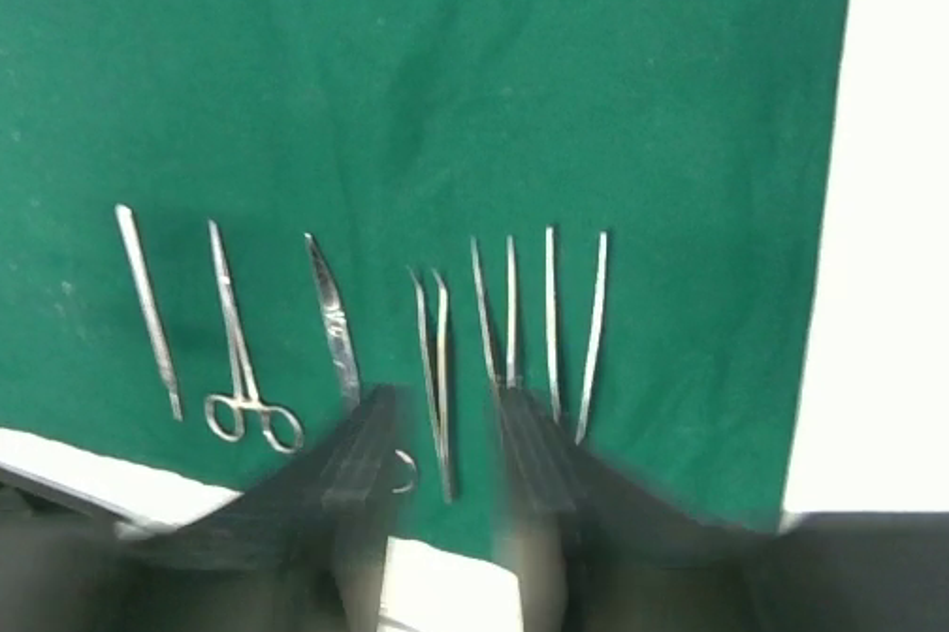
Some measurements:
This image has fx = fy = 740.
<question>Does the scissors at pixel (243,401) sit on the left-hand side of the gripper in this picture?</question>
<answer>Yes</answer>
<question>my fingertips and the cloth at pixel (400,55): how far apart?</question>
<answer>16.8 cm</answer>
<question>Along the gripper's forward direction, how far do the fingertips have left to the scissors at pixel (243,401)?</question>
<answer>12.9 cm</answer>
